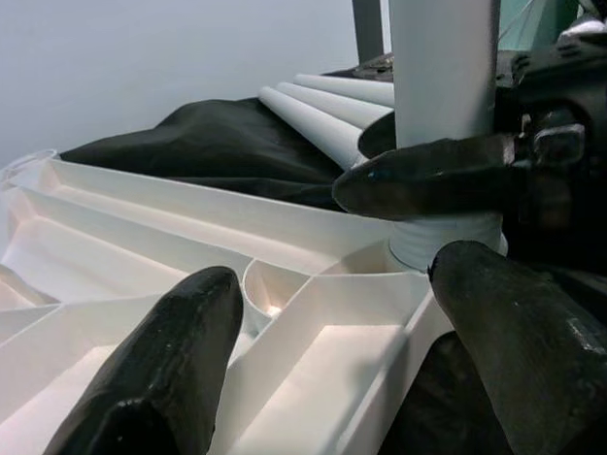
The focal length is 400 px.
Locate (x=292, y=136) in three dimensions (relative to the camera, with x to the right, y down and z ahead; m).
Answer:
(-0.010, -0.088, 0.381)

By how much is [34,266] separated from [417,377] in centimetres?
24.0

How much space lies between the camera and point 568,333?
0.060 metres

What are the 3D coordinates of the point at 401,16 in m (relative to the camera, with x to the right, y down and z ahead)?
(0.032, -0.070, 0.129)

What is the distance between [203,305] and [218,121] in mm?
380

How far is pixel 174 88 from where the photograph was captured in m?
0.510

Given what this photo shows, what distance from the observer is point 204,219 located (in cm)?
25.8

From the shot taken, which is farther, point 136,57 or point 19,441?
point 136,57

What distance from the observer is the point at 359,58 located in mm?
670

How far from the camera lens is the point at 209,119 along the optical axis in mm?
433

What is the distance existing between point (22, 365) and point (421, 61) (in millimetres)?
191

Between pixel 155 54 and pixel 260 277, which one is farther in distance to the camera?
pixel 155 54

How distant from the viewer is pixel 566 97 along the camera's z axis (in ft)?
0.386

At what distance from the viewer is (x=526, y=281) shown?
7.2 centimetres

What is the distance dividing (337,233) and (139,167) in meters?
0.242

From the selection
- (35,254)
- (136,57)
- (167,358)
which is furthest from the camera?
(136,57)

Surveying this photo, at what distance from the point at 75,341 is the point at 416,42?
0.182 m

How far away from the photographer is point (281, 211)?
0.219 m

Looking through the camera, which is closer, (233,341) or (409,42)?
(233,341)

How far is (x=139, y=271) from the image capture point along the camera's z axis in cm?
22.3

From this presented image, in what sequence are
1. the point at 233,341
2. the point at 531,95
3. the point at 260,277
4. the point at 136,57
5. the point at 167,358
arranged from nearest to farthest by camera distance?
the point at 167,358, the point at 233,341, the point at 531,95, the point at 260,277, the point at 136,57

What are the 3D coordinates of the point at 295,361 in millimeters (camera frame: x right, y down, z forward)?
(-3, 51, 152)

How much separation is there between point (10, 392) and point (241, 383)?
0.096 m
